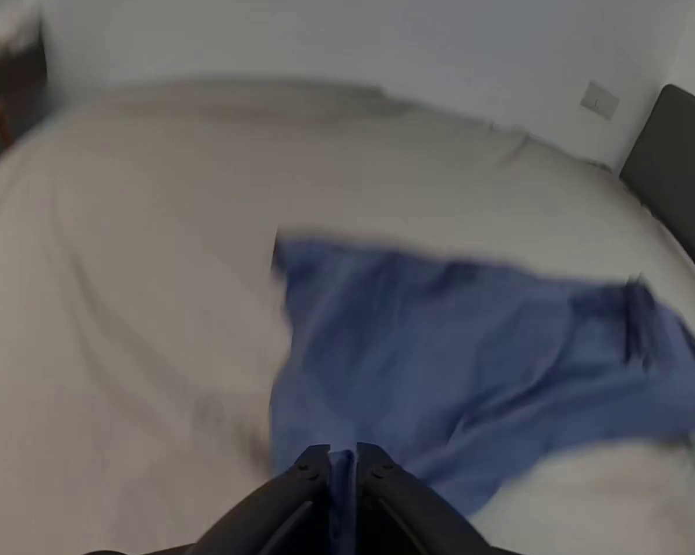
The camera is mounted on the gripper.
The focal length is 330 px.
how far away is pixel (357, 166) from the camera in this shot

In camera coordinates, pixel (357, 166) has a depth of 19.7 inches.

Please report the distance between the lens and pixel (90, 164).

The depth of pixel (90, 164) is 16.7 inches.

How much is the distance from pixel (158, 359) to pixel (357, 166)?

The 3D distance between pixel (158, 359) and pixel (357, 166) comes to 15.6 inches.

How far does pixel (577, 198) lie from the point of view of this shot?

The depth of pixel (577, 198) is 25.2 inches.

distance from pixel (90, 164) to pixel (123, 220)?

Measured in 3D, the distance from pixel (90, 164) to pixel (123, 220) is 8.6 inches.

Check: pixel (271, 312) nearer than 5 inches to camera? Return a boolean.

False

